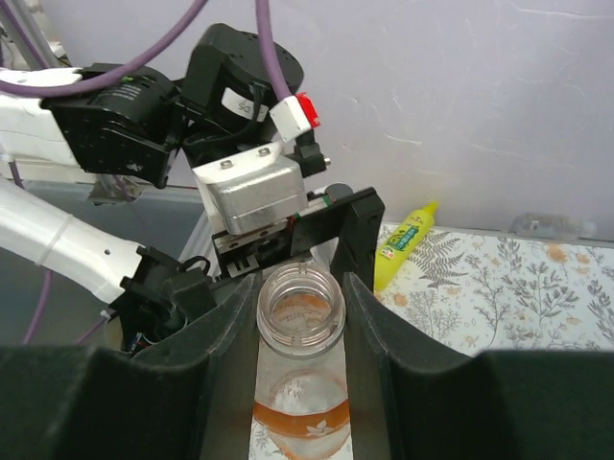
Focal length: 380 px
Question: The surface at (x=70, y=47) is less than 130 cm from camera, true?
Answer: Yes.

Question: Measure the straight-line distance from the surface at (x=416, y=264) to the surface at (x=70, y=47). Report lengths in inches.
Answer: 24.9 in.

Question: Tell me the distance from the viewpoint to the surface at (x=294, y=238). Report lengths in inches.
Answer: 9.9 in.

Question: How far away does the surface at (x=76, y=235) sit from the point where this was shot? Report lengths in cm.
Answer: 39.3 cm.

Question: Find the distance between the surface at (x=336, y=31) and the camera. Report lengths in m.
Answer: 0.491 m.

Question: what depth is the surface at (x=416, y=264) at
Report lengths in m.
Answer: 0.605 m.

